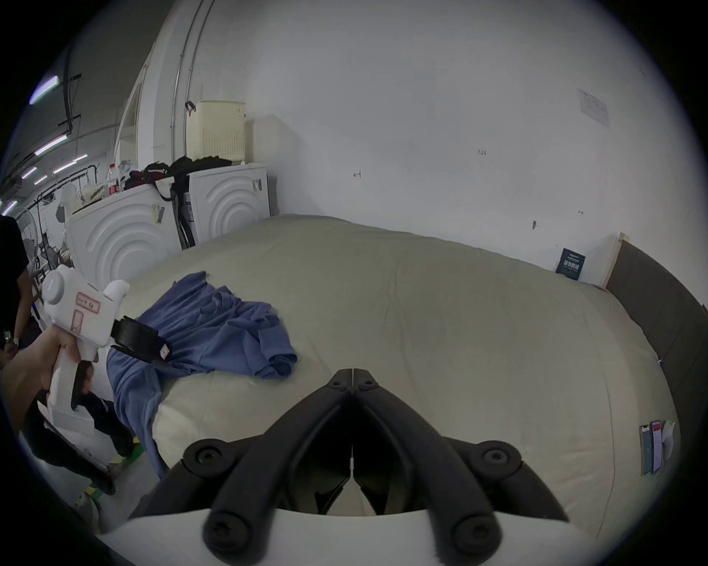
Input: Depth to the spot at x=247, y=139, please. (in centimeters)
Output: 126
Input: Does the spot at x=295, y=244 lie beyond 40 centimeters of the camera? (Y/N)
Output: Y
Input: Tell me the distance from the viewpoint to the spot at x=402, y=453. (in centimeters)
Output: 5
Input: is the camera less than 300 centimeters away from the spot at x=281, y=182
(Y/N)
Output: Y
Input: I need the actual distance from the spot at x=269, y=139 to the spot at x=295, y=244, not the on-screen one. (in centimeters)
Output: 105
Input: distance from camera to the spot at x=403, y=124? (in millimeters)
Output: 840
